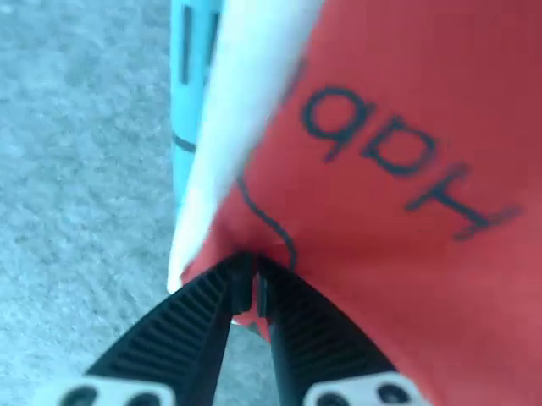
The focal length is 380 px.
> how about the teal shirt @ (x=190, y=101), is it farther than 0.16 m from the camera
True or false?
false
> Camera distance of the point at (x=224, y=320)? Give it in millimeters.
Roughly 111 mm from the viewpoint.
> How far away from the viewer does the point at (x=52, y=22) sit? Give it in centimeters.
Roughly 10.8 cm from the viewpoint.
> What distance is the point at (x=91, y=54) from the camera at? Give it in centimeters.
11.2 cm, roughly.
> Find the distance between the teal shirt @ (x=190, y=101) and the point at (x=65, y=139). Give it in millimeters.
~60 mm
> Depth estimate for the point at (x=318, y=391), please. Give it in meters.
I'd say 0.074 m.
